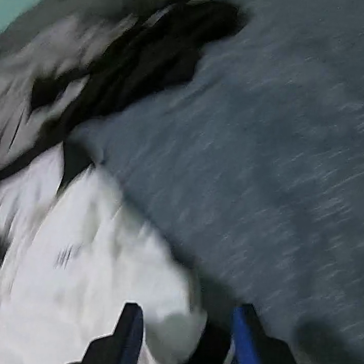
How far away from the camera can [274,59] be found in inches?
12.68

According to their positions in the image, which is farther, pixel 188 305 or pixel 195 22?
pixel 195 22

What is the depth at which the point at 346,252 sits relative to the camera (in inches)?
6.33

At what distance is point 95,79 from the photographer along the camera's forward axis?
436 millimetres

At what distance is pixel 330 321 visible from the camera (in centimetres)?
14.0

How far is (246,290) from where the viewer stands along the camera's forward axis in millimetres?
177

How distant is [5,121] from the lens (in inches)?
20.72

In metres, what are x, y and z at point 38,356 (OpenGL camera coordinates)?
(-0.120, -0.137, -0.209)

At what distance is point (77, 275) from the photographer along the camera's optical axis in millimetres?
241

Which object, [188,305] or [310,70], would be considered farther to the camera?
[310,70]

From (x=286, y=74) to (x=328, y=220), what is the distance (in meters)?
0.180

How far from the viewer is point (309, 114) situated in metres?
0.248

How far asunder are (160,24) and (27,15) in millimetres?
561

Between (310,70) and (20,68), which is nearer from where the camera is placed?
(310,70)

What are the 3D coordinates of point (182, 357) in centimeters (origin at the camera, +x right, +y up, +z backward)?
(0.0, -9.5, -15.3)

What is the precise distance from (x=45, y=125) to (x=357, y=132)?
407 millimetres

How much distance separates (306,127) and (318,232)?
0.322ft

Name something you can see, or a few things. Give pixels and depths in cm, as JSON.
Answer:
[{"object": "white shirt", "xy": [34, 332], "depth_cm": 22.7}]
